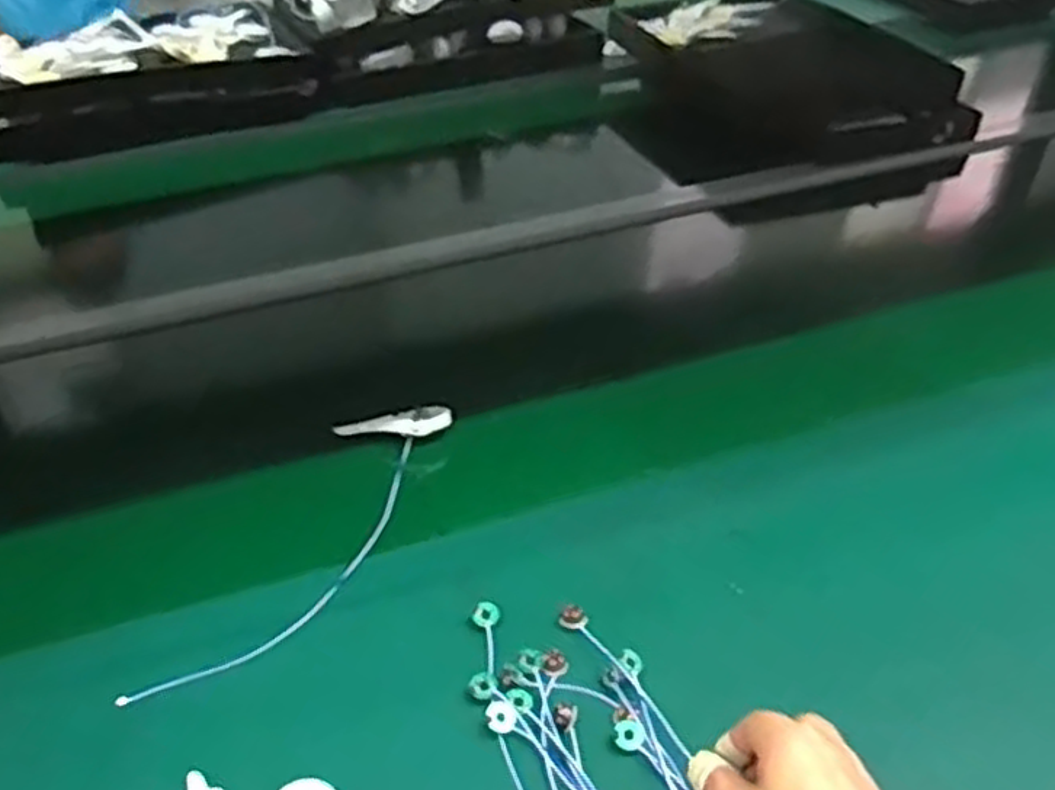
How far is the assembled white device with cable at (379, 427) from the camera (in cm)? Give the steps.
Edge pixels: (115, 704), (454, 415)
Actual size ≈ 33.2 cm
Apparent size = √((454 − 115)² + (704 − 415)²) = 445 px
Focal length ≈ 930 px
Depth = focal length × actual size / apparent size = 930 × 33.2 / 445 = 69.4 cm
